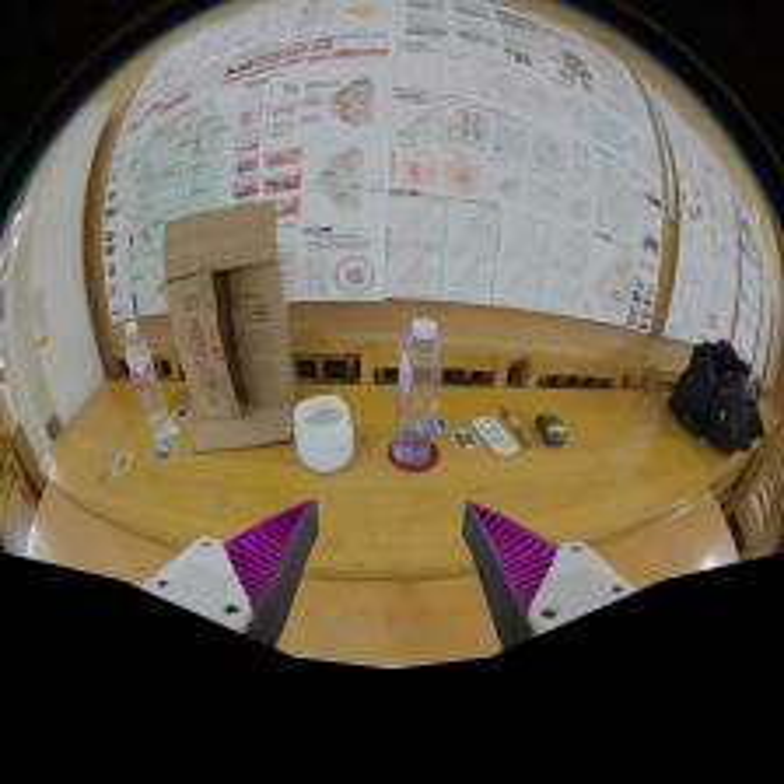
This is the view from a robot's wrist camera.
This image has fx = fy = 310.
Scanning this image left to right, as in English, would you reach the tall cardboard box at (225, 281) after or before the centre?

before

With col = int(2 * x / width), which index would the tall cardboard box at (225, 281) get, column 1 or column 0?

column 0

